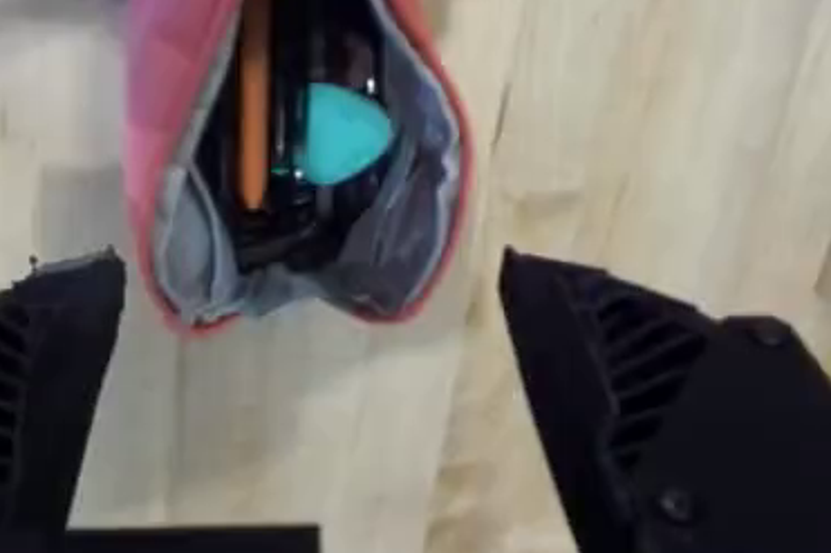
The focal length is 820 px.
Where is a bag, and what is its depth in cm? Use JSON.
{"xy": [276, 10], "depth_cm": 29.9}
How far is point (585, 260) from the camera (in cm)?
39.0
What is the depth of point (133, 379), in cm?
37.9
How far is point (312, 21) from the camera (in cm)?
30.4
